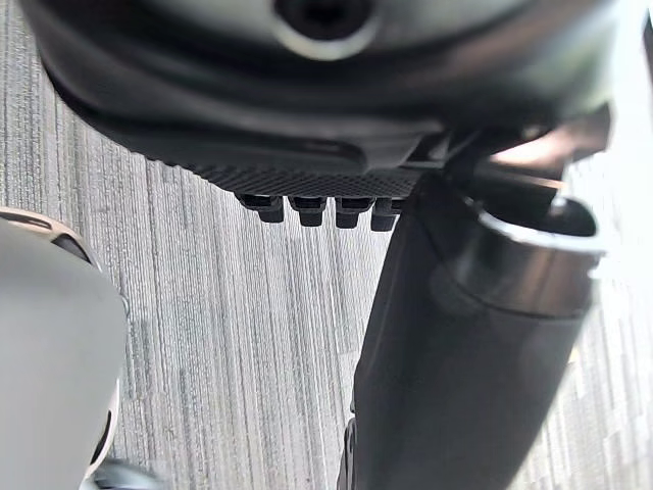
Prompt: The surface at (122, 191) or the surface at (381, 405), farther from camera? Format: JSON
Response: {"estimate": "surface at (122, 191)"}

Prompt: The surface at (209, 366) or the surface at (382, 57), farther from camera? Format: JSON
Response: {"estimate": "surface at (209, 366)"}

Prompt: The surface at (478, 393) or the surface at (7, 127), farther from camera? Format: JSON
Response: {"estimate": "surface at (7, 127)"}

